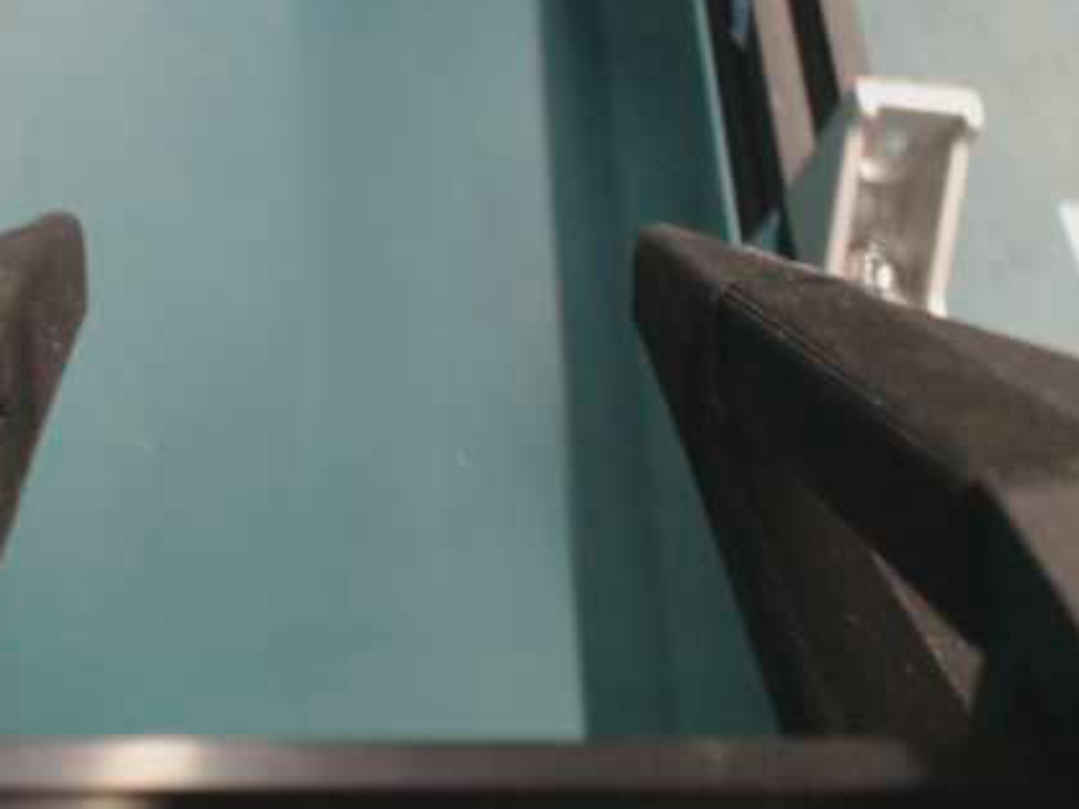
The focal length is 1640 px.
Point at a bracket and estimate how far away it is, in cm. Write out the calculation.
Location: (892, 186)
Edges: (804, 170), (960, 202)
Apparent span = √((960 − 804)² + (202 − 170)²) = 159 px
Actual span ≈ 2.2 cm
Depth = focal length × actual span ÷ apparent span = 1640 × 2.2 ÷ 159 = 22.7 cm
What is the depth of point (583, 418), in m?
0.266
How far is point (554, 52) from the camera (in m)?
0.316
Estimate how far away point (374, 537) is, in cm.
24.8
